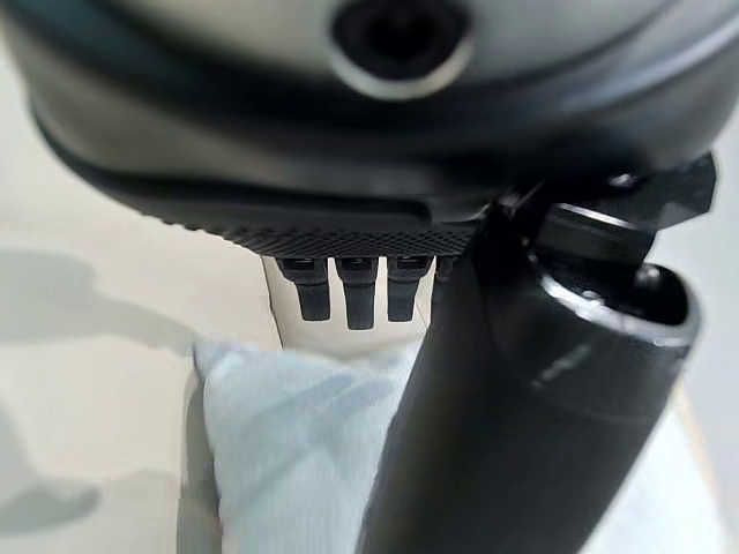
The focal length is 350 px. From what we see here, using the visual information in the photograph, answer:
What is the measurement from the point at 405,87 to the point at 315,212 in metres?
0.026

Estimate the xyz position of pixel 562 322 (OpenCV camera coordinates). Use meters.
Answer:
(0.032, 0.006, 0.064)

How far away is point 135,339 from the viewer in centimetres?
21.8

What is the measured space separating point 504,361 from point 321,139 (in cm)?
5.3

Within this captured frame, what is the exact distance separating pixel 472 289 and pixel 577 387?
0.027 meters

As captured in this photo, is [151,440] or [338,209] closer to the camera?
[338,209]

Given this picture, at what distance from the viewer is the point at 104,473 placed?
18.3 centimetres

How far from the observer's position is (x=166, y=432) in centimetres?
21.6

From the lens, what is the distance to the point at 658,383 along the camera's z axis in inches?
2.46

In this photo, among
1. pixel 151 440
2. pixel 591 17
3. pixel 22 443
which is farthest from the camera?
pixel 151 440

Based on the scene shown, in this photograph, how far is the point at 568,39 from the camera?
1.83 inches

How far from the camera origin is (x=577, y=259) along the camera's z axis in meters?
0.068

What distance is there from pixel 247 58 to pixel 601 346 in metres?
0.071

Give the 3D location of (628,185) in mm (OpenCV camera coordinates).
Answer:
(44, -19, 64)

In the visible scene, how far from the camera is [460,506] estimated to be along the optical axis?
0.072 meters

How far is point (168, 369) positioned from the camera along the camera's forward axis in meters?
0.228

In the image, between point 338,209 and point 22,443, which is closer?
point 338,209
